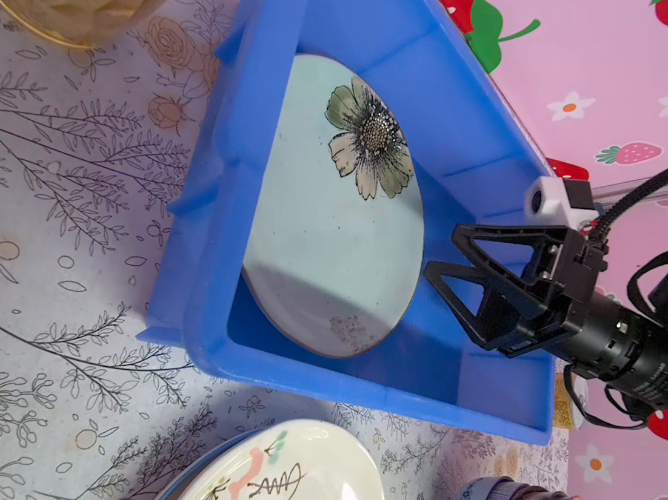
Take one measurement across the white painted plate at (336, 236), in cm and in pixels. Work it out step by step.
Actual span ≈ 19.1 cm
Edges: (312, 350), (373, 92)
Span in pixels = √((373 - 312)² + (350 - 92)²) = 265 px
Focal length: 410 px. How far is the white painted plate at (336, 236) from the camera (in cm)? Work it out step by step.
Distance = focal length × actual span / span in pixels = 410 × 19.1 / 265 = 29.6 cm
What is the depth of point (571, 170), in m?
0.790
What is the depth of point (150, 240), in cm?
22.7
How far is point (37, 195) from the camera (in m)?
0.192
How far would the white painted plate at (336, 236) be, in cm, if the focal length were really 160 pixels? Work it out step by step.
Distance = focal length × actual span / span in pixels = 160 × 19.1 / 265 = 11.5 cm
